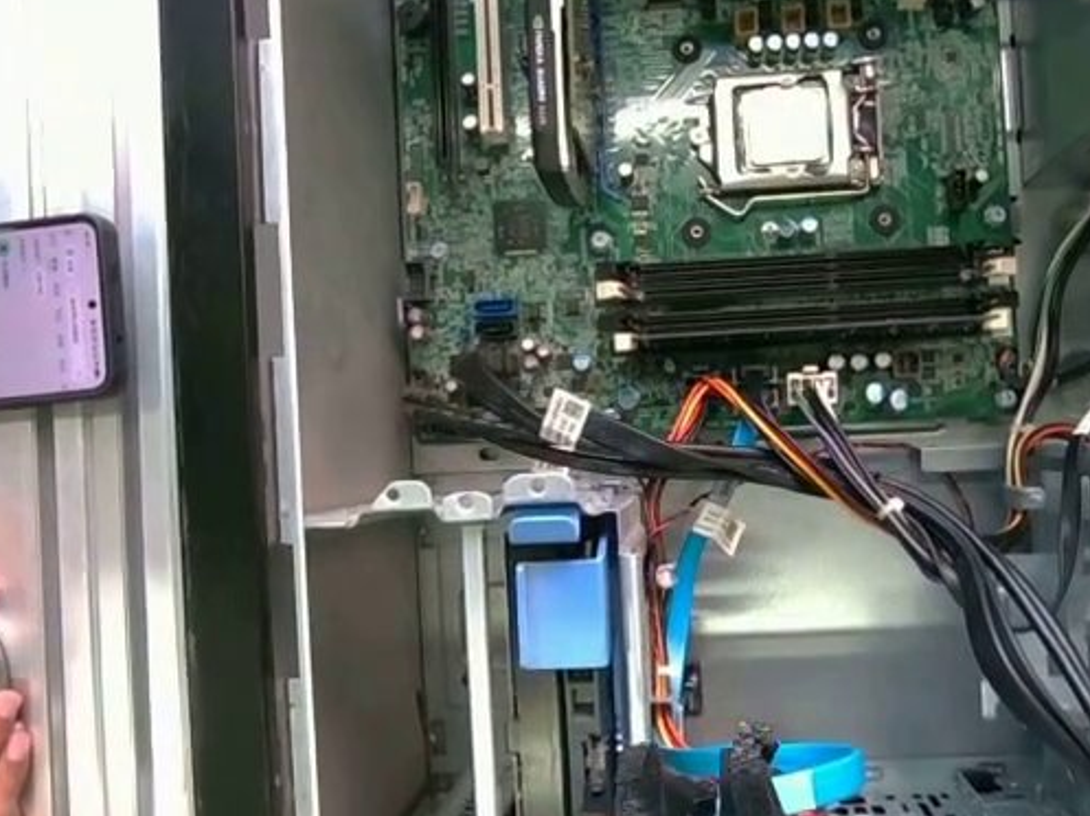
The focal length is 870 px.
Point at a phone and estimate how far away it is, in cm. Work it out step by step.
Location: (25, 312)
Opposite edges: (20, 222), (34, 401)
Apparent size = √((34 − 20)² + (401 − 222)²) = 180 px
Actual size ≈ 7.8 cm
Distance = focal length × actual size / apparent size = 870 × 7.8 / 180 = 37.7 cm
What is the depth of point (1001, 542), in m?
0.313
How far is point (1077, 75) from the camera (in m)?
0.298
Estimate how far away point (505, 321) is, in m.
0.346
